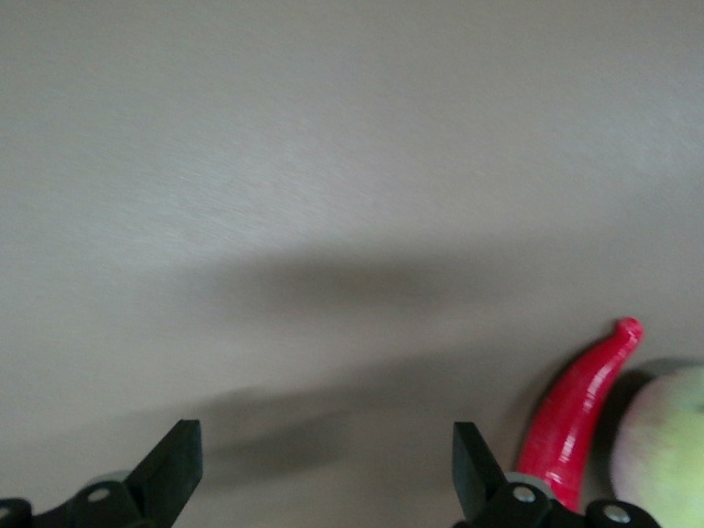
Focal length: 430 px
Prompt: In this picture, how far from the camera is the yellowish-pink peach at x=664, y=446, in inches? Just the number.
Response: 6.1

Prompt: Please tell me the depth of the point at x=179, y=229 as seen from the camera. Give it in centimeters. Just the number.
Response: 17.8

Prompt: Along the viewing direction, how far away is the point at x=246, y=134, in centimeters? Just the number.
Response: 17.7

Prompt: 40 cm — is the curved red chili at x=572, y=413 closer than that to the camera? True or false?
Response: True

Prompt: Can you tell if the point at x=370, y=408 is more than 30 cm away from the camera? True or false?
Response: False

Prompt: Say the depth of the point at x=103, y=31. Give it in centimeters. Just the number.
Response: 17.0

